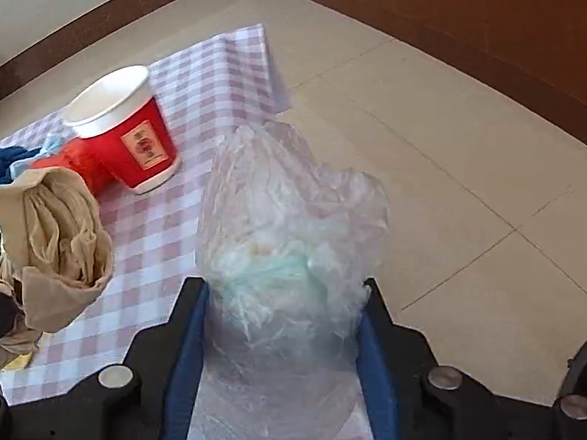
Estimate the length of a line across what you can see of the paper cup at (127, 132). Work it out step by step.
Actual span ≈ 5.8 cm
Endpoints: (98, 159), (157, 106)
Span in pixels = sqrt((157 - 98)^2 + (159 - 106)^2) = 79 px
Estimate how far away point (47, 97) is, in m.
2.110
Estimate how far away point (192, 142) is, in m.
0.373
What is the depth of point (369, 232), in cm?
11.1
